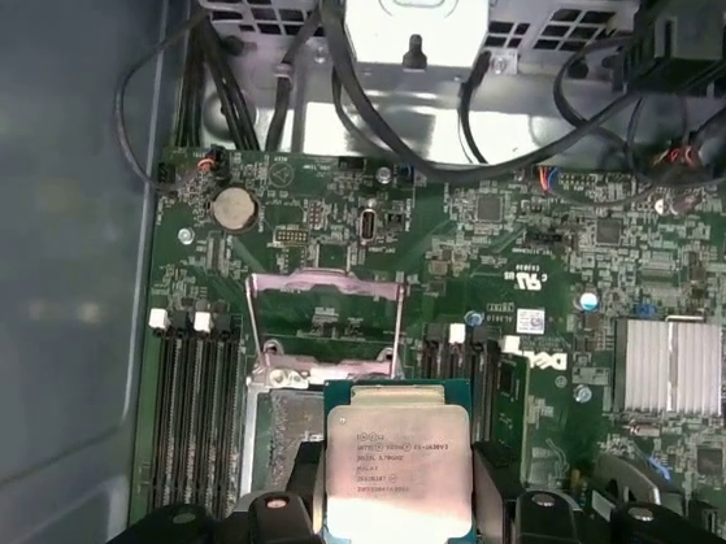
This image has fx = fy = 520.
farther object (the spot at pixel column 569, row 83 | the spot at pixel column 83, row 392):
the spot at pixel column 569, row 83
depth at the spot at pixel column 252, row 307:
23.9 centimetres
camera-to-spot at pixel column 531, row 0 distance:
21.7 centimetres
